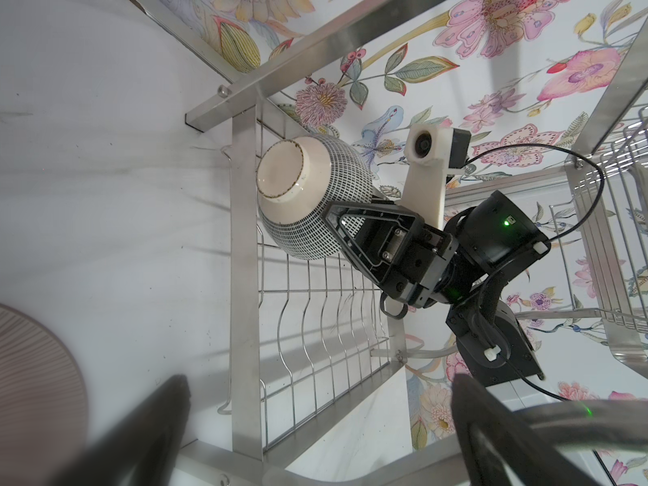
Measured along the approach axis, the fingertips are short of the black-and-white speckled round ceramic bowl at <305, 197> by 13.8 cm.
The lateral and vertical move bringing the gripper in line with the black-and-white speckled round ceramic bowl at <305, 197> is 0.9 cm to the left and 1.9 cm up.
